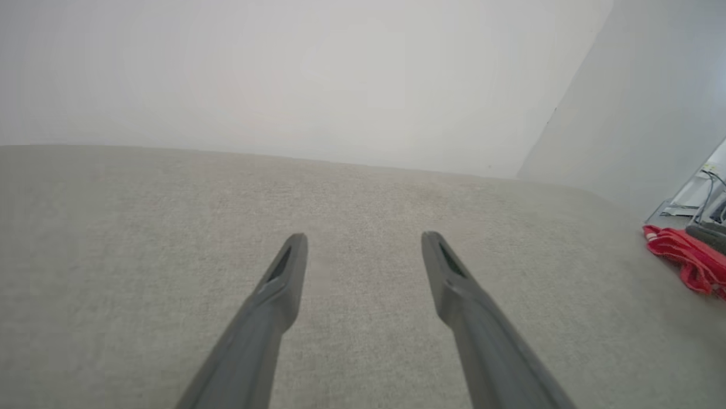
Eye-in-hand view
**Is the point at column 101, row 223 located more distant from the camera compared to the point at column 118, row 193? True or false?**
False

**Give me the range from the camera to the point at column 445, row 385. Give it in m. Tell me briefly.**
It's roughly 0.189 m from the lens.

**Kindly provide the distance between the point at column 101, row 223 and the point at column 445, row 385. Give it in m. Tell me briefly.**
I get 0.293 m.

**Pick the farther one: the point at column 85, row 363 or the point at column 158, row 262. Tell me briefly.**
The point at column 158, row 262, by depth.

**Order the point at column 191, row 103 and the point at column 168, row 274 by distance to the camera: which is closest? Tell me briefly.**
The point at column 168, row 274 is closer to the camera.

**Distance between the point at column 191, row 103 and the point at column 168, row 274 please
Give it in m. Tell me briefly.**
~0.385 m

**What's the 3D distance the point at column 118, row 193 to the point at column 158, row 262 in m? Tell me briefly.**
Somewhere around 0.111 m.

